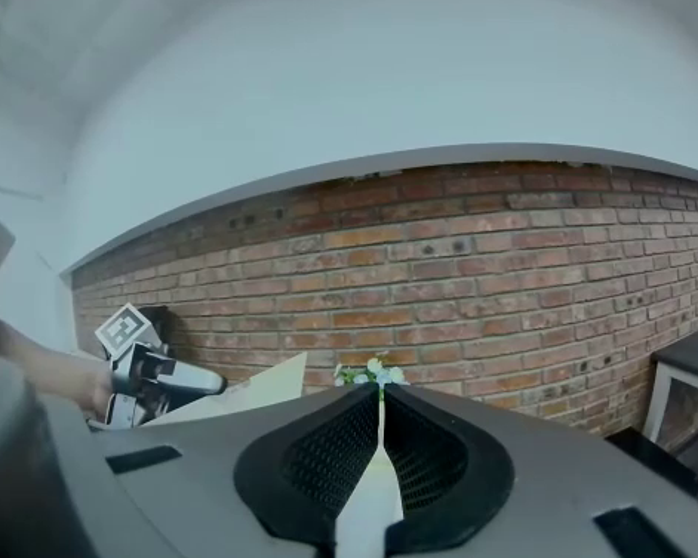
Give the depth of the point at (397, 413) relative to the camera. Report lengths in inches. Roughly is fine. I'd say 4 inches.
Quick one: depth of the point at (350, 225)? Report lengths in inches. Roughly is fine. About 25 inches.
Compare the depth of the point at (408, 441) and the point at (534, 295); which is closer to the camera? It's the point at (408, 441).
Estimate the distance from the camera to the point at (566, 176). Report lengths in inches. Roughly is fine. 18 inches.
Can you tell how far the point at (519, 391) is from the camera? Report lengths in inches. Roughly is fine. 20 inches.
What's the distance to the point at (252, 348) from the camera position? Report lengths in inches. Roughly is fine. I'd estimate 29 inches.
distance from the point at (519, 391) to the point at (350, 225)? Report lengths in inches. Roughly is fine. That's roughly 28 inches.
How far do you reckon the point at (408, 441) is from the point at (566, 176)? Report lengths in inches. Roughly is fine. About 33 inches.
